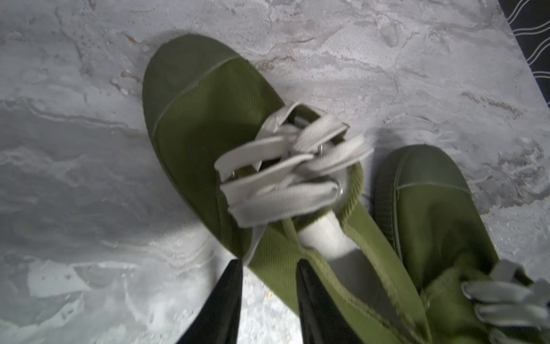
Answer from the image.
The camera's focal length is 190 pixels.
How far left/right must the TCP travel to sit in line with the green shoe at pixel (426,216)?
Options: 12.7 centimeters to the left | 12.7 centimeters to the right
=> 12.7 centimeters to the right
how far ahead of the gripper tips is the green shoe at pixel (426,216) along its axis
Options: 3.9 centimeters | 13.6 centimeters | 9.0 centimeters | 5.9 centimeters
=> 5.9 centimeters
